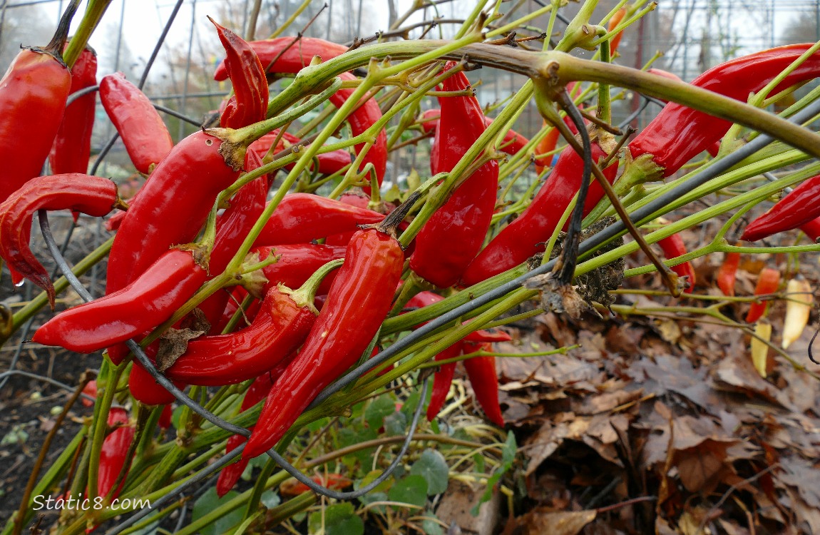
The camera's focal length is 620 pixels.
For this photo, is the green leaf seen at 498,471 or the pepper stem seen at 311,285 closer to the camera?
the pepper stem
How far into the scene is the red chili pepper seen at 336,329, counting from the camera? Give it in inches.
9 in
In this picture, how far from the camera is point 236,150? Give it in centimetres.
22 cm
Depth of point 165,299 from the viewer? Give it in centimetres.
22 cm
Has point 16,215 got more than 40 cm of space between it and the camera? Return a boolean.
false
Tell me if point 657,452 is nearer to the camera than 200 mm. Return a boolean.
false
